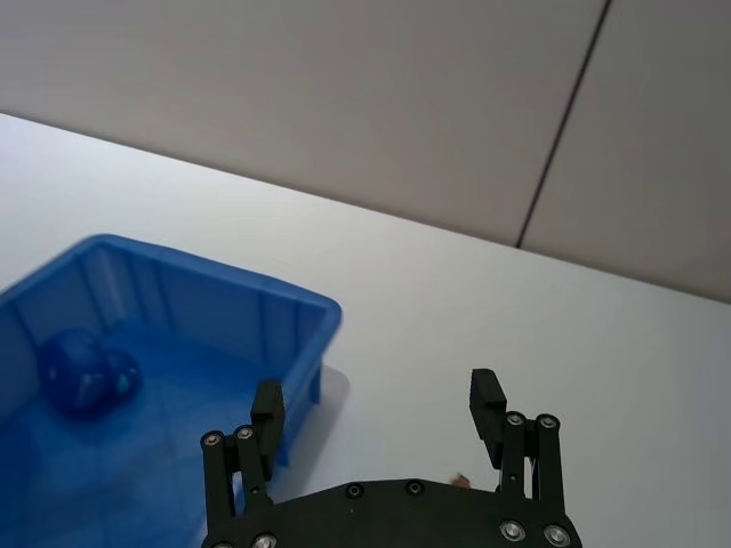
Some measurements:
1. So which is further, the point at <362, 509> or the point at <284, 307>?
The point at <284, 307>.
